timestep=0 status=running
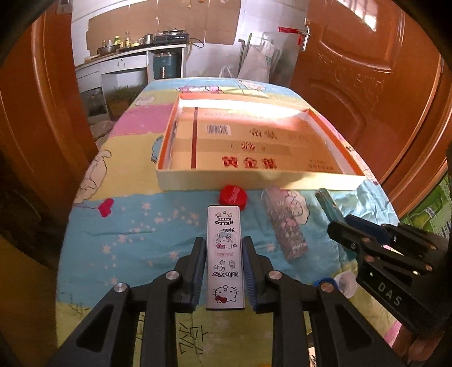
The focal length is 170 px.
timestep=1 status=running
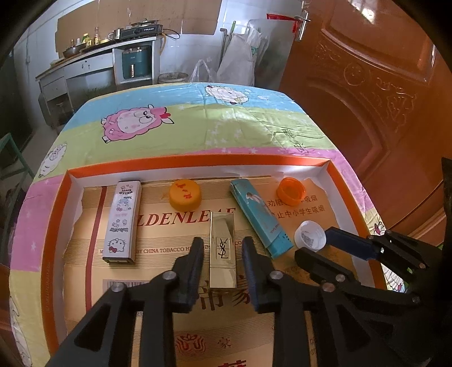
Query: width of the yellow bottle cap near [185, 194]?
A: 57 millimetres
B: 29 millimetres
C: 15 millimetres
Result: B
